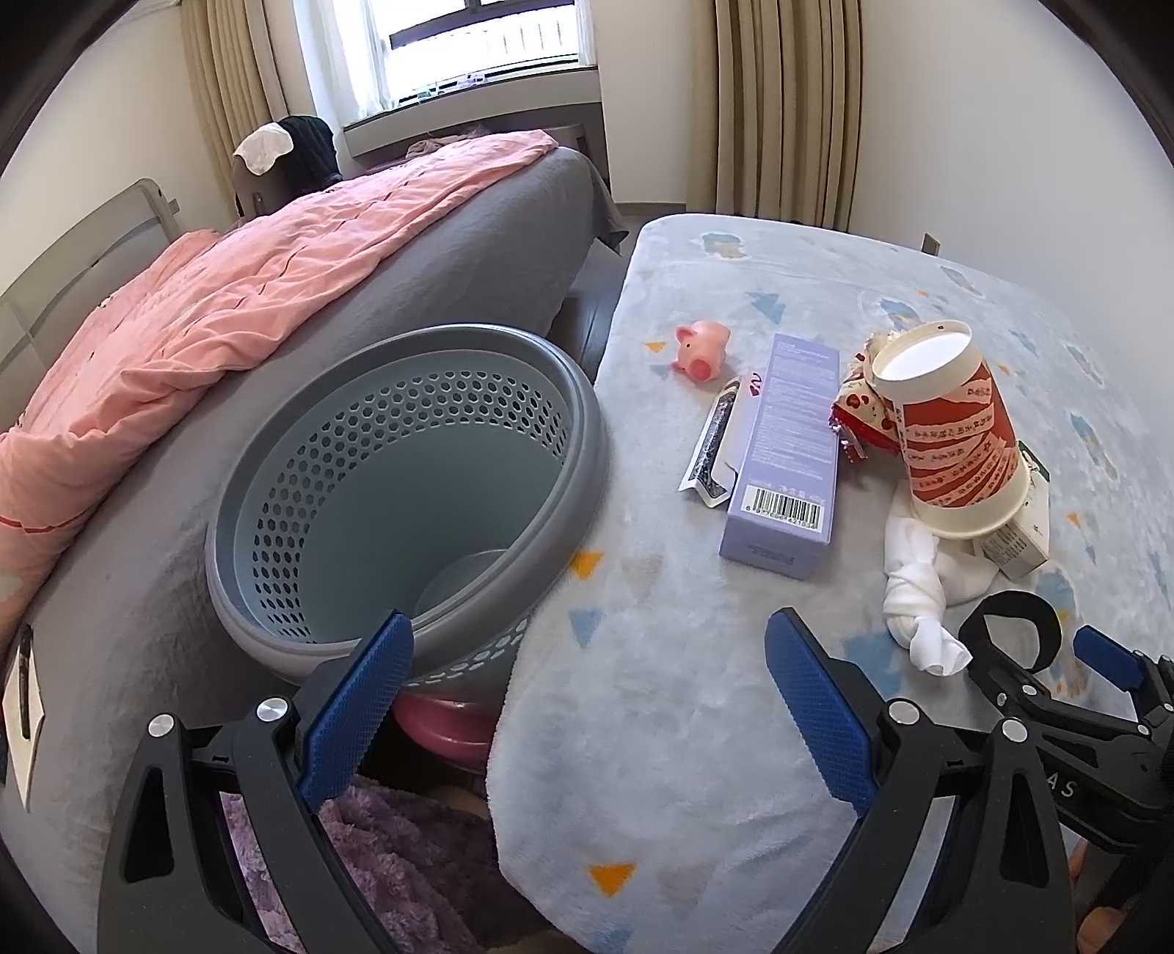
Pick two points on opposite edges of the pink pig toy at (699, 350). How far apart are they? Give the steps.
Physical size ≈ 2.8 cm
Endpoints: (679, 346), (725, 356)
Apparent size = √((725 − 679)² + (356 − 346)²) = 47 px
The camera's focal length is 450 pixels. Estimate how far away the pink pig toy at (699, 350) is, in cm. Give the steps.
Distance = focal length × physical size / apparent size = 450 × 2.8 / 47 = 26.8 cm
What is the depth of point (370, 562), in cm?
38.4
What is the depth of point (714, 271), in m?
0.374
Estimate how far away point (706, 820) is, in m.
0.127
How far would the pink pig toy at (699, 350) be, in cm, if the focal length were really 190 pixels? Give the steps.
Distance = focal length × physical size / apparent size = 190 × 2.8 / 47 = 11.3 cm
